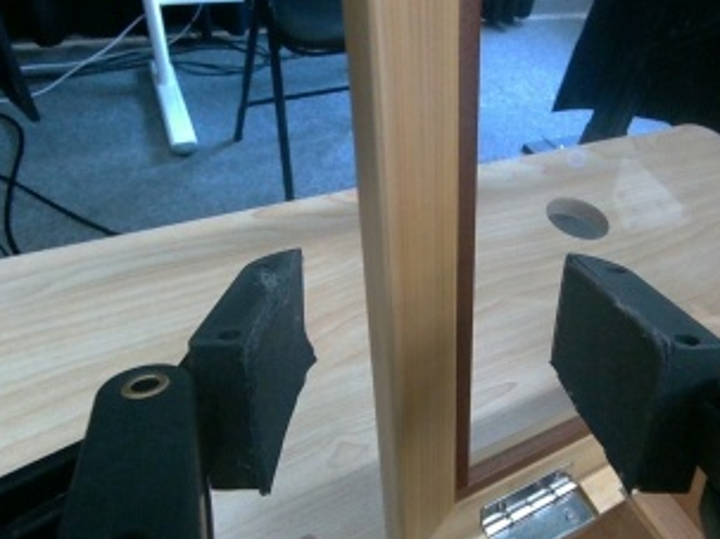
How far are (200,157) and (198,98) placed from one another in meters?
0.311

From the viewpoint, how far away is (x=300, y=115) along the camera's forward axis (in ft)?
5.125

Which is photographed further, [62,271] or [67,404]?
[62,271]

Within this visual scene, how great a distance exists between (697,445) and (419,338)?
0.200ft

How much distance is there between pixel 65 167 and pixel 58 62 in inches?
21.71

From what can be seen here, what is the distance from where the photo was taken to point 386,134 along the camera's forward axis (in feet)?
0.324

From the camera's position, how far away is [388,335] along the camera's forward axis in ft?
0.389

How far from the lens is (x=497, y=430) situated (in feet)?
0.507

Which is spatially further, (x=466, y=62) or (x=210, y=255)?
(x=210, y=255)

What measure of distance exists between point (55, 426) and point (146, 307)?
0.078 m

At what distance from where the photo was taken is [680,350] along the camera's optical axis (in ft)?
0.222

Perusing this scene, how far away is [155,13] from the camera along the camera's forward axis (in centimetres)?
141.9

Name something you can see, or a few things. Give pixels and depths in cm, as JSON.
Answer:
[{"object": "metal hinge", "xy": [535, 514], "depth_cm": 16.6}]

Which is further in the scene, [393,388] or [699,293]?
[699,293]

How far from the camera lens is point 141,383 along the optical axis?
0.226 ft

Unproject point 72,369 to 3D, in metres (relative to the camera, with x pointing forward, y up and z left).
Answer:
(0.273, -0.052, 0.148)

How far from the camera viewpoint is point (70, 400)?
260mm

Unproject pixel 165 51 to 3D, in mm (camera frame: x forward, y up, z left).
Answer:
(1509, 627, 557)
